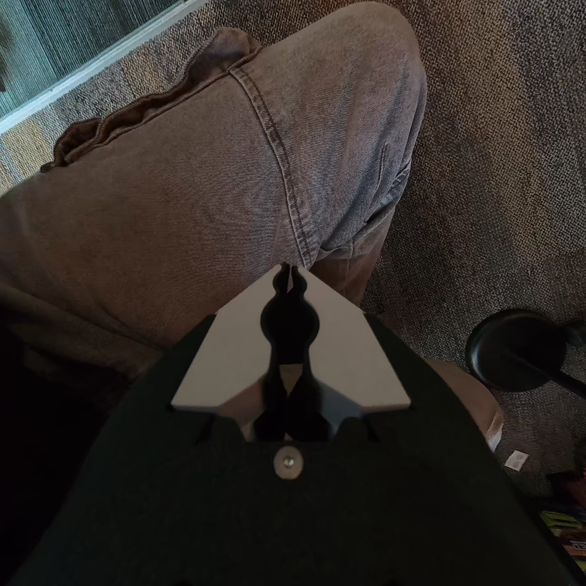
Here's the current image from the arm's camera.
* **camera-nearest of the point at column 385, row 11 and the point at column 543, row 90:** point at column 385, row 11
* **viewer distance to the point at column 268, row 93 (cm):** 13.7
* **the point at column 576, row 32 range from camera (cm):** 55.5
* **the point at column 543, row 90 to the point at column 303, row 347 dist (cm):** 88.1
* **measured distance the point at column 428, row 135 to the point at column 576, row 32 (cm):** 35.6
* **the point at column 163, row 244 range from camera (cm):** 13.7
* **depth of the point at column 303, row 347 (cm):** 18.4
